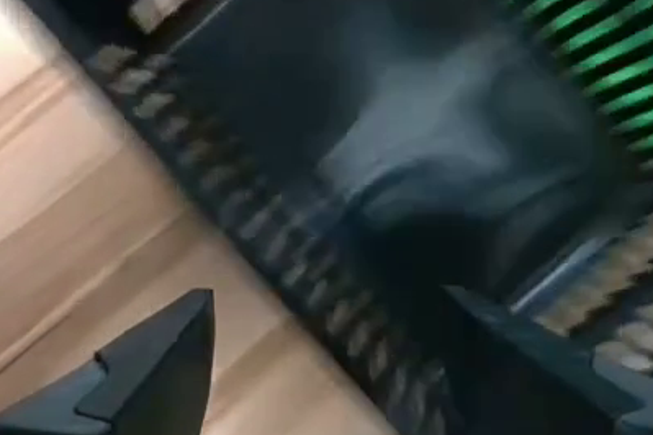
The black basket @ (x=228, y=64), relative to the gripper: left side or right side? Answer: Left.
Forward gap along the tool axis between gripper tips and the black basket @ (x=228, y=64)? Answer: 75 millimeters.
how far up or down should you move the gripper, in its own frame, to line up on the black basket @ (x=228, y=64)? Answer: Up by 45 millimeters.
